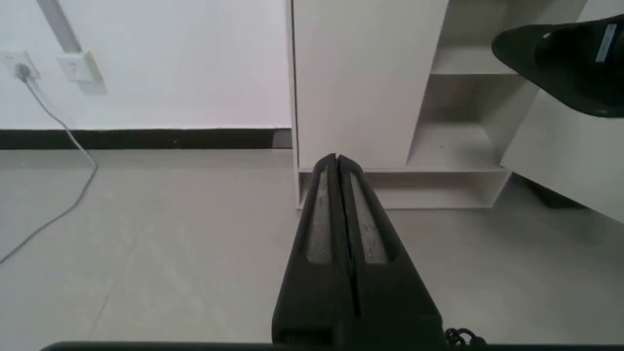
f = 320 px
Is the distance from the camera to the spot at (x=464, y=138) smaller than the distance from the camera to the spot at (x=609, y=178)?
Answer: No
Is the distance from the camera to the spot at (x=456, y=186) smaller than the distance from the camera to the spot at (x=408, y=30)?
Answer: No
Is the distance from the camera to the spot at (x=175, y=330) smaller than the distance from the camera to the spot at (x=251, y=181)?
Answer: Yes
If you measured straight from the spot at (x=408, y=30) to the spot at (x=251, y=181) with a ruler, what would you get? Answer in a sentence.
Answer: Going straight from the spot at (x=408, y=30) to the spot at (x=251, y=181) covers 19.7 in.
The spot at (x=464, y=138) is how far from the spot at (x=609, y=178)? Answer in a sentence.
Answer: The direct distance between the spot at (x=609, y=178) and the spot at (x=464, y=138) works out to 10.1 in.
From the camera, how far is the spot at (x=61, y=253)? Answer in a sentence.
Answer: The spot at (x=61, y=253) lies at roughly 25.8 in from the camera.
